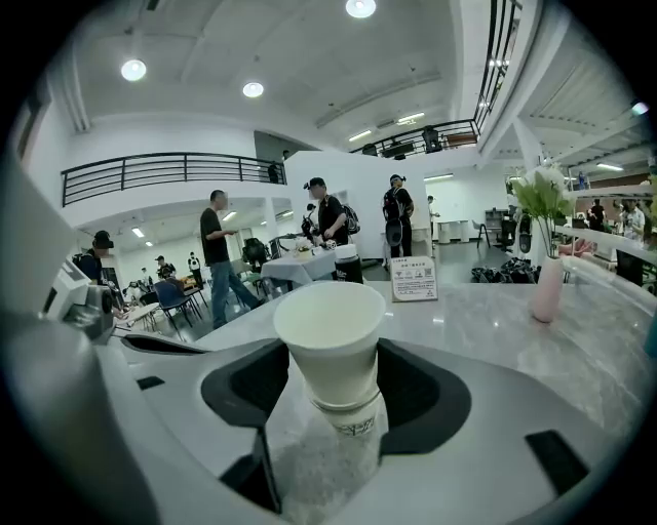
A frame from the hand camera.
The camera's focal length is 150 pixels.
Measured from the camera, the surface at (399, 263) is 0.4 m away.
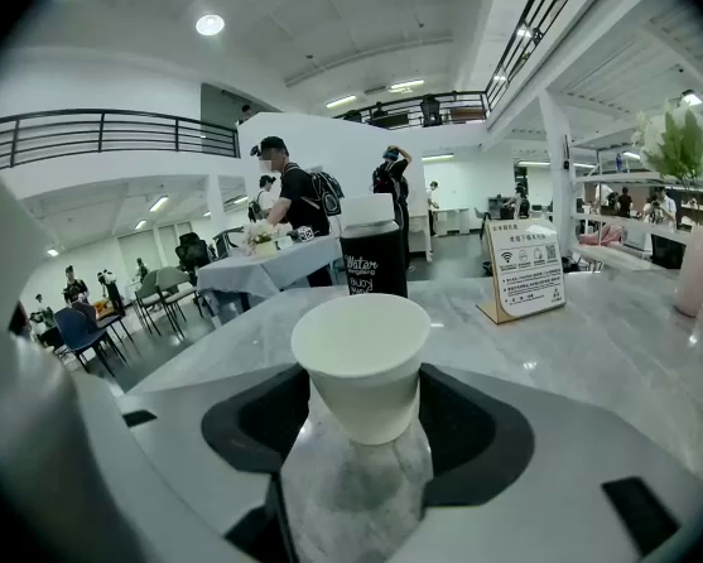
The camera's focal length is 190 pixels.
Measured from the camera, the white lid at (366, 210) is 0.2 m away.
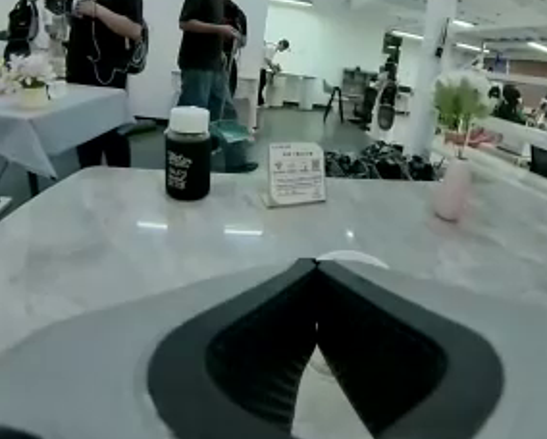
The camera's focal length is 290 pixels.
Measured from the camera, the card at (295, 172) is 0.5 m away.
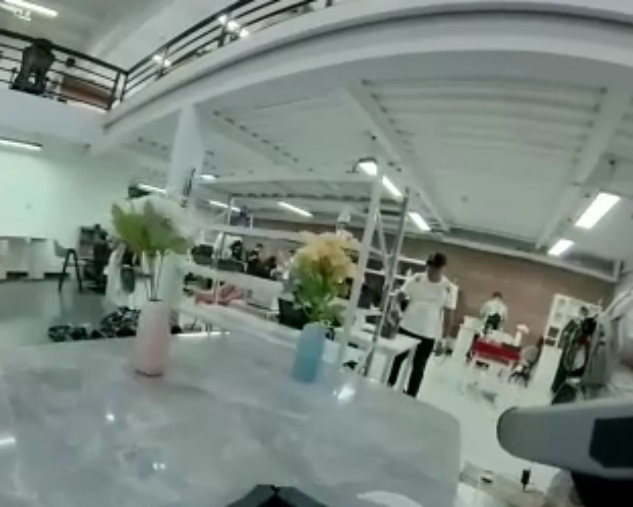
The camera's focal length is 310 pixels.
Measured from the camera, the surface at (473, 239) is 6.0 m away.
